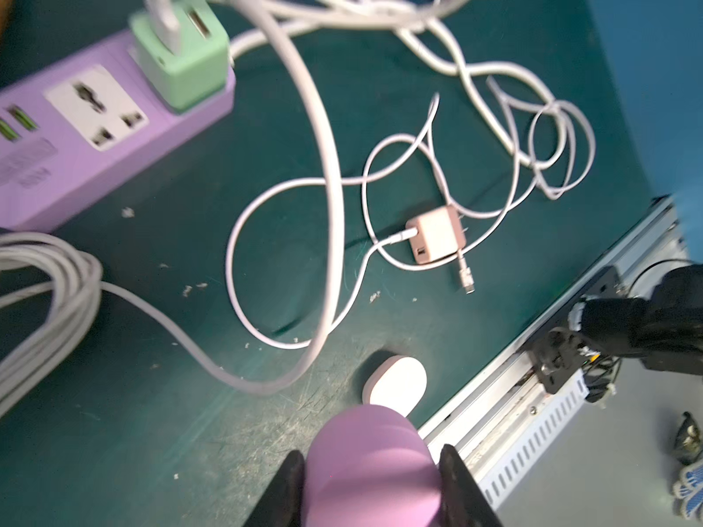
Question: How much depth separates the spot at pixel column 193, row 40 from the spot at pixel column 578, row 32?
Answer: With the spot at pixel column 193, row 40 set to zero depth, the spot at pixel column 578, row 32 sits at 230 mm.

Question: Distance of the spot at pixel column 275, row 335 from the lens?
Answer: The scene depth at the spot at pixel column 275, row 335 is 228 mm.

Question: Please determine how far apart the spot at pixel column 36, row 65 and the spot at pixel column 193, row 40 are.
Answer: Going straight from the spot at pixel column 36, row 65 to the spot at pixel column 193, row 40 covers 114 mm.

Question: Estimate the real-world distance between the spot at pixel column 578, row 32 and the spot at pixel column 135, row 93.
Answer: The estimated distance from the spot at pixel column 135, row 93 to the spot at pixel column 578, row 32 is 509 mm.

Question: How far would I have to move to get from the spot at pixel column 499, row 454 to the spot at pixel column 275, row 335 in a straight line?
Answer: From the spot at pixel column 499, row 454 to the spot at pixel column 275, row 335 it is 261 mm.

